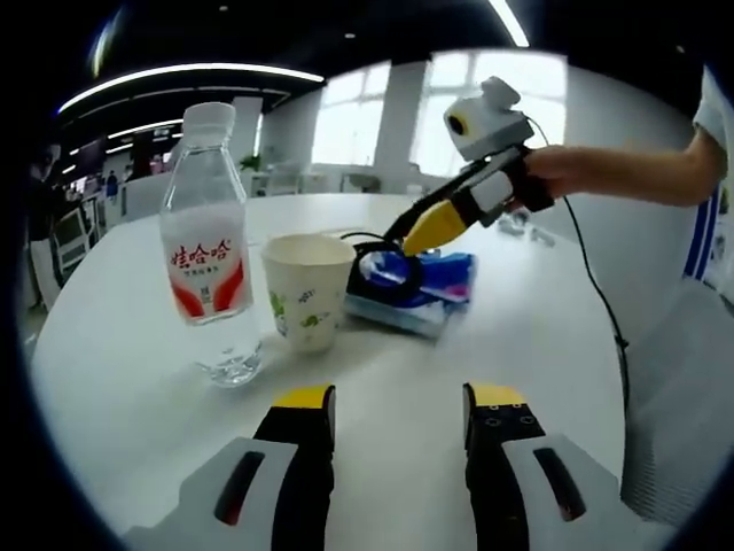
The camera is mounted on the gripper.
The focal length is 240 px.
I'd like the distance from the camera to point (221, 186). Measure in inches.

3.7 inches

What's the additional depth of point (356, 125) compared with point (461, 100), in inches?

114.7 inches

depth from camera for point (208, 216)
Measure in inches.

3.5 inches

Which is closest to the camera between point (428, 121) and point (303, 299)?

point (303, 299)

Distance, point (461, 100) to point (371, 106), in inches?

140.9 inches

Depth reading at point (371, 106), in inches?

111.2 inches

